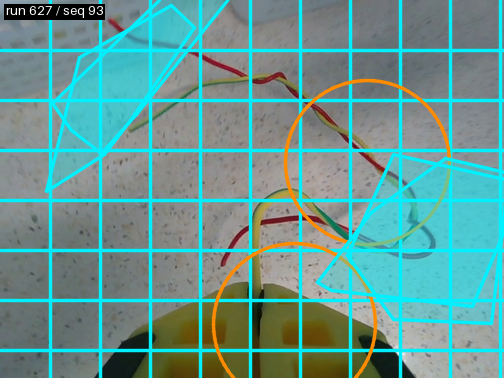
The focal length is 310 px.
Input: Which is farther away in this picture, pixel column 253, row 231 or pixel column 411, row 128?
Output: Pixel column 411, row 128.
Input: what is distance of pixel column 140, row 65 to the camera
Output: 238 mm.
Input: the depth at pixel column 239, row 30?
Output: 268 mm.
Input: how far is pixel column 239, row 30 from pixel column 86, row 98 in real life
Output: 139 mm.
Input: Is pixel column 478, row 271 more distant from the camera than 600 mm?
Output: No.
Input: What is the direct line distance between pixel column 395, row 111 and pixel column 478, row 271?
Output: 145 mm.
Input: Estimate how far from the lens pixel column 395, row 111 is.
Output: 270 mm.
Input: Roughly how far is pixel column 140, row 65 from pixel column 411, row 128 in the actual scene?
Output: 234 mm.
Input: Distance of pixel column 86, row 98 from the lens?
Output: 220 mm.
